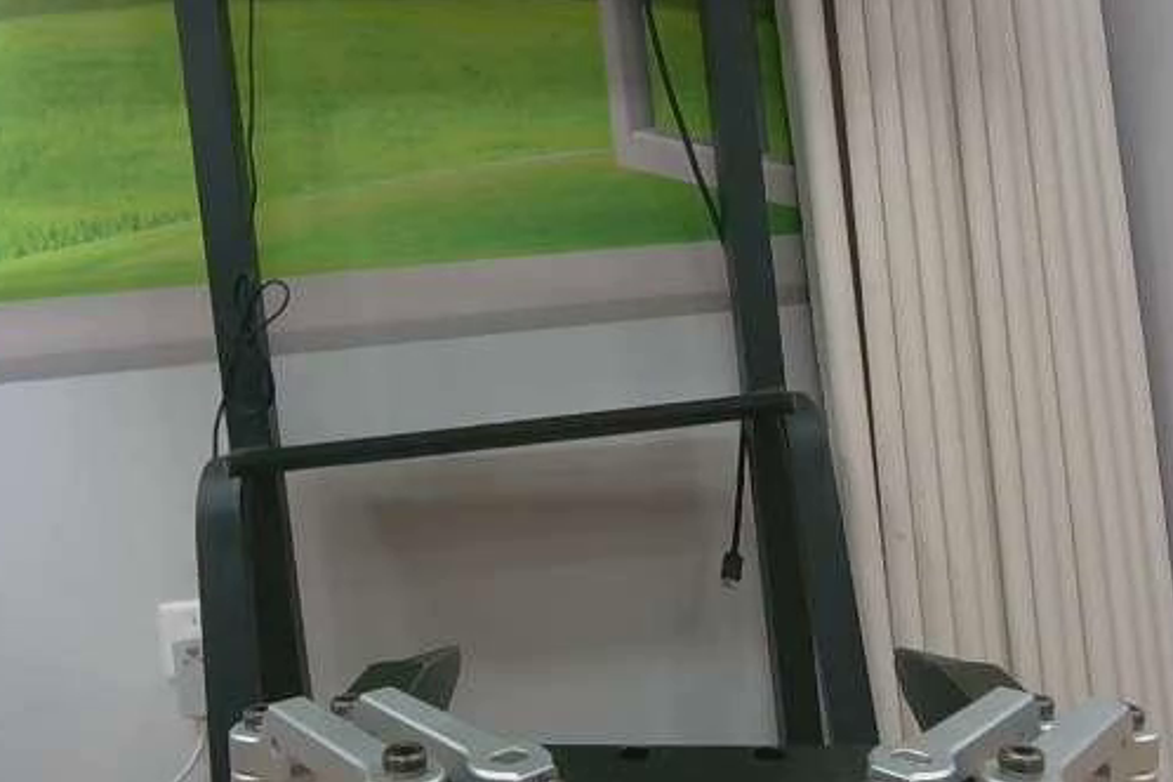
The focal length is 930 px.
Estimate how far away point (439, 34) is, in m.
1.04
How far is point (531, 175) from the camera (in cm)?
105.9
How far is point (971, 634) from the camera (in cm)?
99.9
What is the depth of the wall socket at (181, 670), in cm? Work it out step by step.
Real size ≈ 12.2 cm
Edges: (177, 601), (184, 714)
Apparent size = √((184 - 177)² + (714 - 601)²) = 113 px
Distance from the camera = focal length · real size / apparent size = 930 · 12.2 / 113 = 100.4 cm
